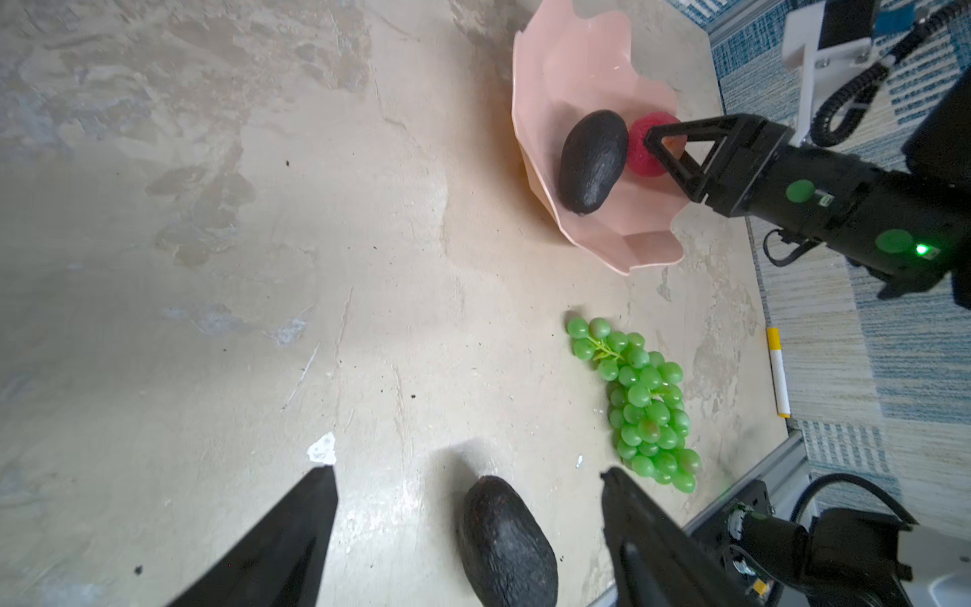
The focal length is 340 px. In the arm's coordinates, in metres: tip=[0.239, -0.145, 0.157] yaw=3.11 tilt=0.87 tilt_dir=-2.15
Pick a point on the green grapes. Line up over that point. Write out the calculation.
Green grapes: at (643, 404)
Where the gripper would land: (352, 431)
Gap right in the image ≈ 0.243 m
Gap up in the image ≈ 0.011 m
Image right, in the arm's axes = (cos(yaw), sin(yaw)) = (cos(3.11), sin(3.11)) = (-1.000, 0.032)
Image up, in the arm's axes = (-sin(yaw), cos(yaw)) = (-0.032, -1.000)
Move = gap right × image right + gap up × image up = 0.243 × (-1.000, 0.032) + 0.011 × (-0.032, -1.000) = (-0.243, -0.003) m
Goal = tip + move = (0.239, -0.145) + (-0.243, -0.003) = (-0.004, -0.148) m
Distance to move = √((-0.243)² + (-0.003)²) = 0.243 m
Lined up before the move (within 0.02 m)? 0.243 ≥ 0.02, so no
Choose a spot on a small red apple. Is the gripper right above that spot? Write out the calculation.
Small red apple: at (641, 158)
Where the gripper would land: (352, 431)
Gap right in the image ≈ 0.239 m
Gap up in the image ≈ 0.228 m
Image right, in the arm's axes = (cos(yaw), sin(yaw)) = (cos(3.11), sin(3.11)) = (-1.000, 0.032)
Image up, in the arm's axes = (-sin(yaw), cos(yaw)) = (-0.032, -1.000)
Move = gap right × image right + gap up × image up = 0.239 × (-1.000, 0.032) + 0.228 × (-0.032, -1.000) = (-0.246, -0.220) m
Goal = tip + move = (0.239, -0.145) + (-0.246, -0.220) = (-0.007, -0.365) m
Distance to move = √((-0.246)² + (-0.220)²) = 0.330 m
Lined up (within 0.02 m)? 0.330 ≥ 0.02, so no
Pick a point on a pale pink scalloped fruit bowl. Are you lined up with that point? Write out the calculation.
Pale pink scalloped fruit bowl: at (573, 57)
Where the gripper would land: (352, 431)
Gap right in the image ≈ 0.179 m
Gap up in the image ≈ 0.327 m
Image right, in the arm's axes = (cos(yaw), sin(yaw)) = (cos(3.11), sin(3.11)) = (-1.000, 0.032)
Image up, in the arm's axes = (-sin(yaw), cos(yaw)) = (-0.032, -1.000)
Move = gap right × image right + gap up × image up = 0.179 × (-1.000, 0.032) + 0.327 × (-0.032, -1.000) = (-0.189, -0.321) m
Goal = tip + move = (0.239, -0.145) + (-0.189, -0.321) = (0.050, -0.466) m
Distance to move = √((-0.189)² + (-0.321)²) = 0.373 m
Lined up (within 0.02 m)? 0.373 ≥ 0.02, so no
